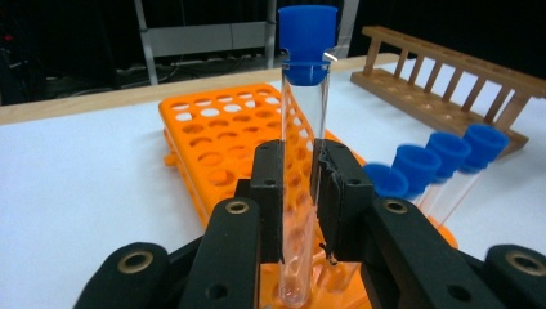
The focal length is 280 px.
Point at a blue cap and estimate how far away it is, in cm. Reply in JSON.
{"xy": [446, 144], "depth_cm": 11.6}
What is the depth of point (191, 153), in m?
0.208
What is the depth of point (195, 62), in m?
2.169
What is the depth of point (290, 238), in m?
0.090
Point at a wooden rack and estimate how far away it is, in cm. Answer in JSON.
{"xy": [448, 116], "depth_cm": 36.2}
